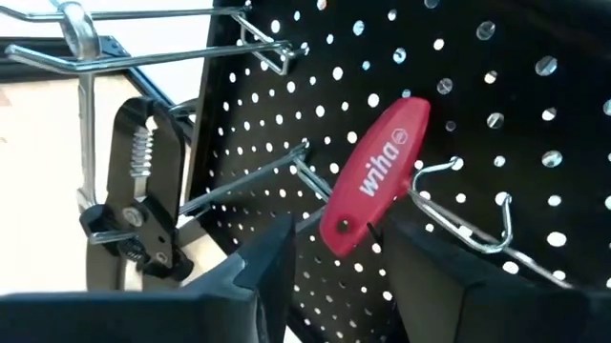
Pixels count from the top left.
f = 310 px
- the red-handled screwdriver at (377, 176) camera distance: 12.5 centimetres
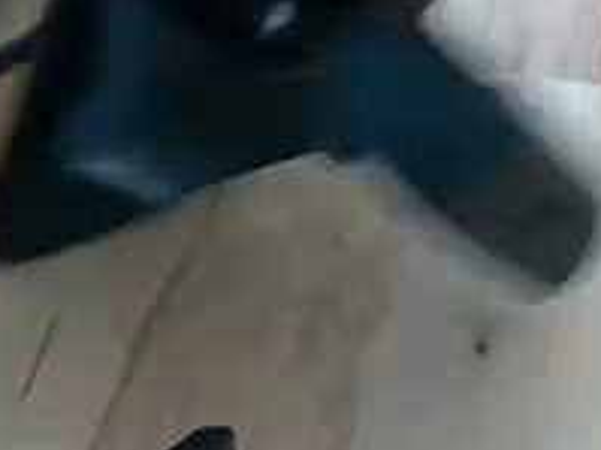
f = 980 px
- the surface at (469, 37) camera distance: 26.5 centimetres
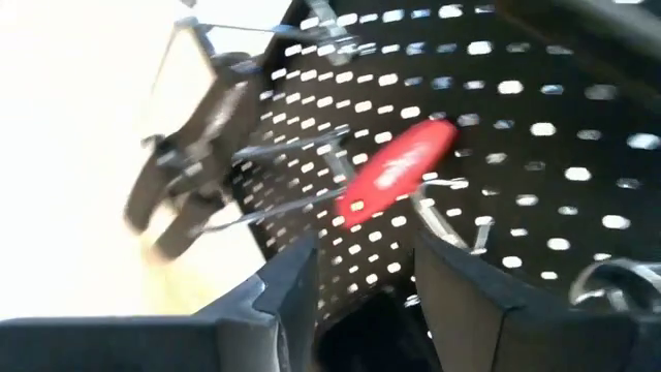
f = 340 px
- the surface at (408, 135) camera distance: 18.6 centimetres
